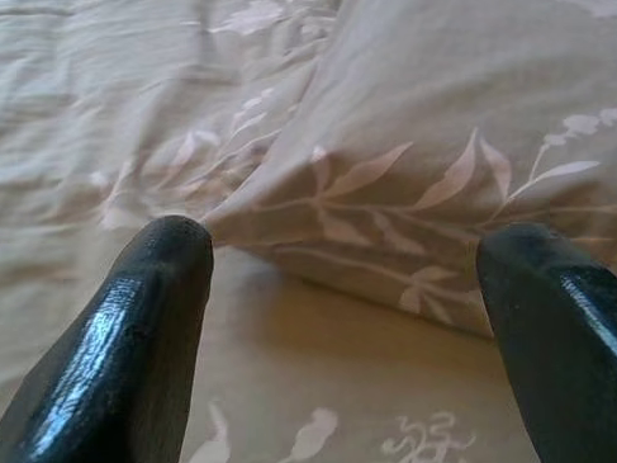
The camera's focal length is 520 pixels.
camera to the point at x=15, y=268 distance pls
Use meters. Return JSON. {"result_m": 0.324}
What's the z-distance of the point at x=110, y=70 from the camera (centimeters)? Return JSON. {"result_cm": 44.7}
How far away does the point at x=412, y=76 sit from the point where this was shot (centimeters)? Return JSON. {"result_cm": 29.1}
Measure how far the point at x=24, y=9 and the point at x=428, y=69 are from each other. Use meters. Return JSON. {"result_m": 0.421}
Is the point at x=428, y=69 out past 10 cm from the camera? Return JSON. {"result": true}
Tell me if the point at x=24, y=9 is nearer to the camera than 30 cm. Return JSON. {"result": false}
